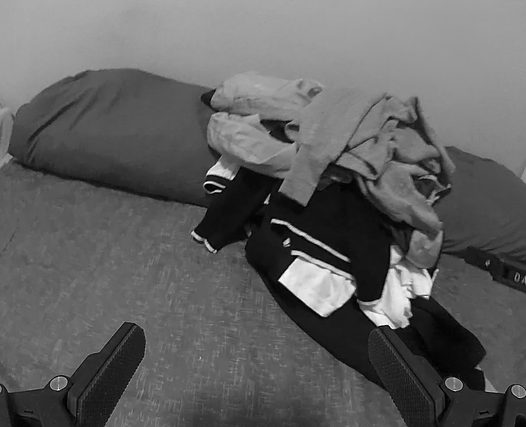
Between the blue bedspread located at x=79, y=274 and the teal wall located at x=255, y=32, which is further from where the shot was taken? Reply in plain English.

I think the teal wall.

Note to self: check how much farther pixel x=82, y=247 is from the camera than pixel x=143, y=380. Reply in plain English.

It's 14.0 centimeters deeper.

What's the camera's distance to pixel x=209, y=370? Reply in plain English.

Depth: 30.2 centimeters.

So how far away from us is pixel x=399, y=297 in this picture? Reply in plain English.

That's 37.9 centimeters.

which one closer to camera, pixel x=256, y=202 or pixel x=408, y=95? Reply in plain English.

Closer: pixel x=256, y=202

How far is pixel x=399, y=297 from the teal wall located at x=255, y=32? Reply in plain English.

Around 73.8 centimeters.

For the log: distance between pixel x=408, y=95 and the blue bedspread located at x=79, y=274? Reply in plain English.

Estimated: 96.7 centimeters.

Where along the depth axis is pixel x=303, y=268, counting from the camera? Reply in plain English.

Close to 37.9 centimeters.

